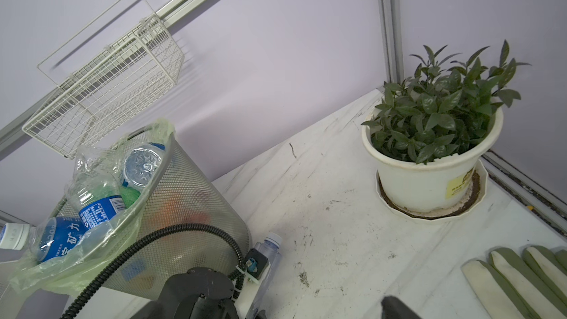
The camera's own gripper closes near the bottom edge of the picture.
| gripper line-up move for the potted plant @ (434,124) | 0.190 metres right and 0.023 metres up |
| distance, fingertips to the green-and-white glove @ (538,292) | 0.377 metres |
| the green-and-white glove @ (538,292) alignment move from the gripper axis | 0.324 metres right and 0.149 metres down |
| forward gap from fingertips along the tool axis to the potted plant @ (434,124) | 0.194 metres |
